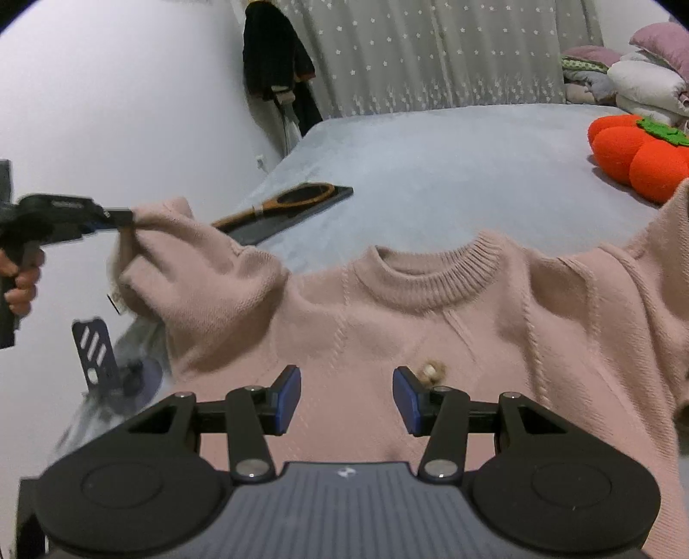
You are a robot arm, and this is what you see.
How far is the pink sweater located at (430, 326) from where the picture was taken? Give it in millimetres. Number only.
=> 272
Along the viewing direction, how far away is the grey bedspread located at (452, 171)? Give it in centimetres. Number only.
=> 56.3
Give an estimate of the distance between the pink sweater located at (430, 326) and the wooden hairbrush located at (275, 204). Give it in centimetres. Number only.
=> 45.3
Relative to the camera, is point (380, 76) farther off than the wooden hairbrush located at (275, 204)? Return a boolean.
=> True
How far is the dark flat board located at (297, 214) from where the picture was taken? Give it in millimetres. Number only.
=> 560
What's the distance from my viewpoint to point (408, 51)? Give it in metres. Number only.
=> 1.689
